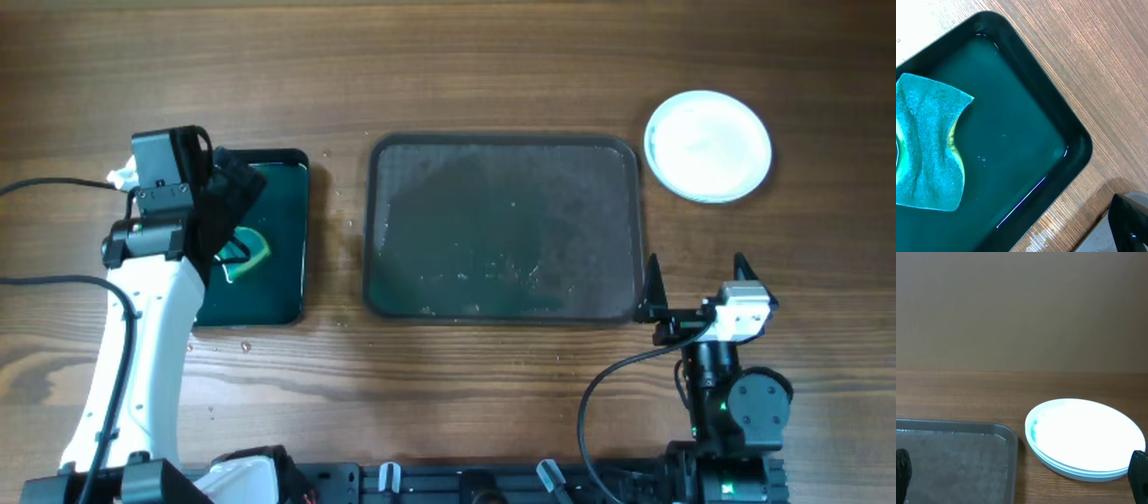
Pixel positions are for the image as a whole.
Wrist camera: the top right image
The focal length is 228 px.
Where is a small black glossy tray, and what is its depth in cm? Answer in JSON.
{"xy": [1038, 147], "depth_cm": 26.3}
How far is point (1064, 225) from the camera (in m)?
0.272
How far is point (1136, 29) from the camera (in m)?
0.331
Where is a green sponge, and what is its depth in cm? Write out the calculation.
Location: (927, 150)
Endpoints: (920, 209), (934, 80)
Apparent size = √((934 - 920)² + (209 - 80)²) = 130 px
Actual size ≈ 11.0 cm
Distance = focal length × actual size / apparent size = 228 × 11.0 / 130 = 19.3 cm
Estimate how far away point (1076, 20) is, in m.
0.298
